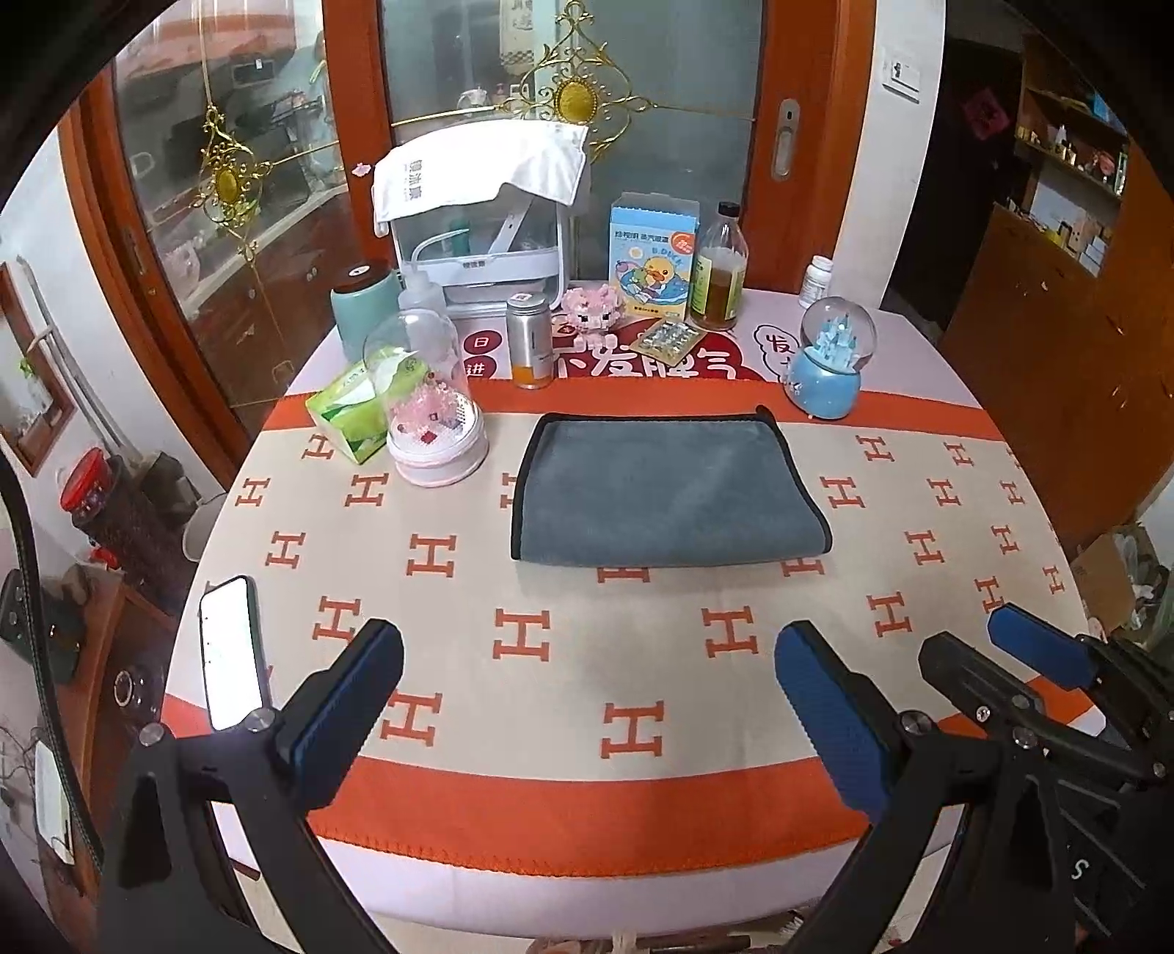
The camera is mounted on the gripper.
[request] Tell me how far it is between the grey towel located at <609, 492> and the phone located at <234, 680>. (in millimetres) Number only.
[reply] 415
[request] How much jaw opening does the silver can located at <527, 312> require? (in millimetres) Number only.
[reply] 51
